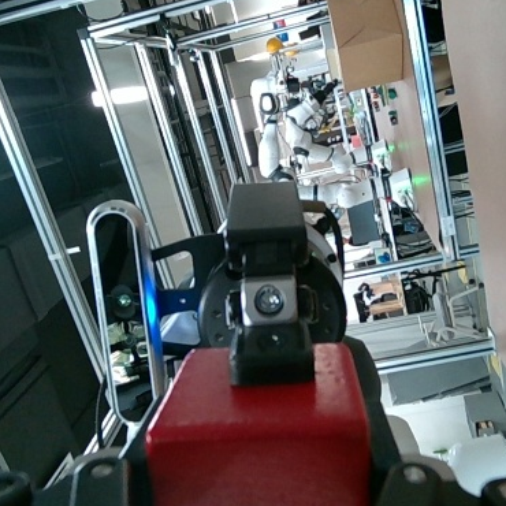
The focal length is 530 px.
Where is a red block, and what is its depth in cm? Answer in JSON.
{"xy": [260, 468], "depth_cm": 12.0}
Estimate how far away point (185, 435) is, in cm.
11.9
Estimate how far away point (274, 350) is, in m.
0.139
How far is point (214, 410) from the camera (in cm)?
12.7
